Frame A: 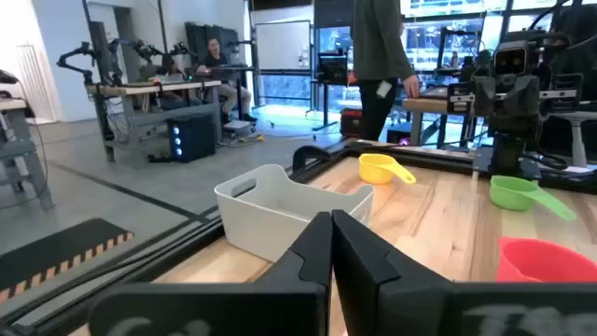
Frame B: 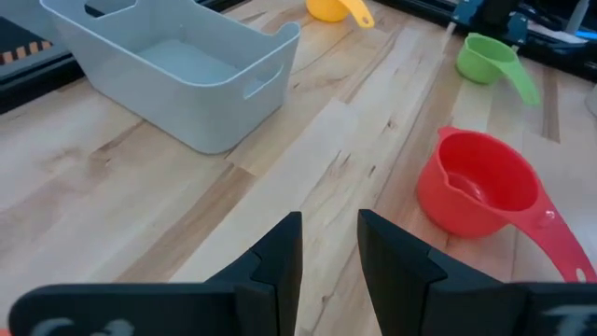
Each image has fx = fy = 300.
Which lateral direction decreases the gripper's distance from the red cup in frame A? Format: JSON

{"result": "right"}

